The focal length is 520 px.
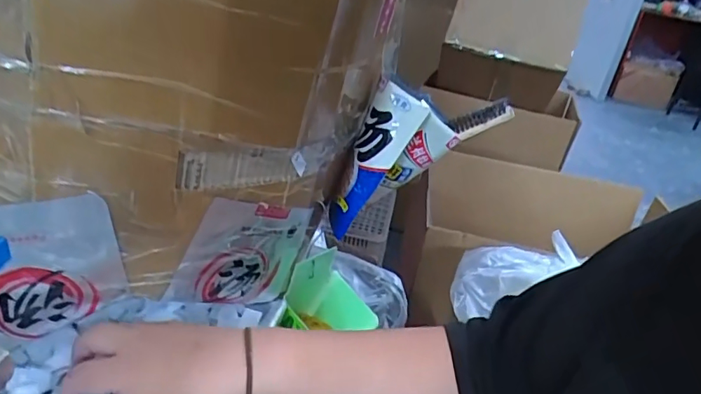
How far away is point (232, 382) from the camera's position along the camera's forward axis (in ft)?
1.24

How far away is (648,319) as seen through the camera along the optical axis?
0.844ft

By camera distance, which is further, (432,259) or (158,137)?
(432,259)

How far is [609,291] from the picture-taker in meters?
0.30

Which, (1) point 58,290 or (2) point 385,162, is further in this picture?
(2) point 385,162

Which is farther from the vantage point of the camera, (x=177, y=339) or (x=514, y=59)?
(x=514, y=59)

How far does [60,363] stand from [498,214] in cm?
104.7

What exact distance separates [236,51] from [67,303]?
0.784 ft

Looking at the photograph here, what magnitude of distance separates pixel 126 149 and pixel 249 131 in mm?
90

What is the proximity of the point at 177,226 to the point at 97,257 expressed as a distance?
2.53 inches

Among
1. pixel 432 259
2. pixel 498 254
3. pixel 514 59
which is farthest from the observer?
pixel 514 59

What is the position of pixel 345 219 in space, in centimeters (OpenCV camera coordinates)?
(-0.5, 2.4, 55.3)

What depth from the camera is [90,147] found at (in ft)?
1.17

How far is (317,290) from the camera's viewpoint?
2.043 feet

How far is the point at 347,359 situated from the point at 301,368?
35 millimetres

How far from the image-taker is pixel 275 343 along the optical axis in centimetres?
40.6

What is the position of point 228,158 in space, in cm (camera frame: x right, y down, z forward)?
(-9.6, -3.1, 40.9)

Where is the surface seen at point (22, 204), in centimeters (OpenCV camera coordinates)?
(-22.7, 0.5, 36.1)

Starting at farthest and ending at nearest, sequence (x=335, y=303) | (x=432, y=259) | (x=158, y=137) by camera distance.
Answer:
1. (x=432, y=259)
2. (x=335, y=303)
3. (x=158, y=137)

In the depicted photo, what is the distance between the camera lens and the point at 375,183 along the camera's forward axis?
1.780ft

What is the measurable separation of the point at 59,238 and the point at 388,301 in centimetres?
42.5

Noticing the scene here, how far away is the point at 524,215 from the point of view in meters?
1.30

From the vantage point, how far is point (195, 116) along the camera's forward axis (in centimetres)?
39.1
